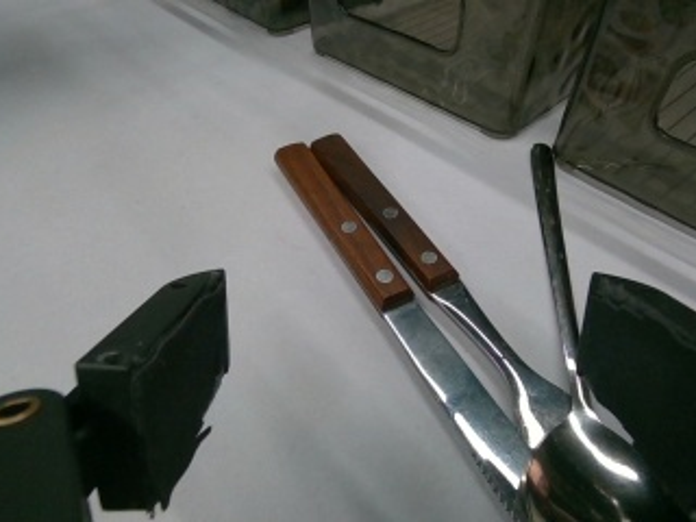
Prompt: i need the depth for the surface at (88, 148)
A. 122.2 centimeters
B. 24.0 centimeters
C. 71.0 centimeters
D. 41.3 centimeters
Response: B.

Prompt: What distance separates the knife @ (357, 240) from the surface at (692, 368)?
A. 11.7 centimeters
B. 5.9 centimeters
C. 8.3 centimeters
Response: A.

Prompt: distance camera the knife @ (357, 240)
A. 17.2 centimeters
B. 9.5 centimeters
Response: A.

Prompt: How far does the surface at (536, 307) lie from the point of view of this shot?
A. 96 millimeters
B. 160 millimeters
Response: B.

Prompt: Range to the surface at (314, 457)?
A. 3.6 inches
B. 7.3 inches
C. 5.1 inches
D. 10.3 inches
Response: C.

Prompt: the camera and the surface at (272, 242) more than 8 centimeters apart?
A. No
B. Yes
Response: B.

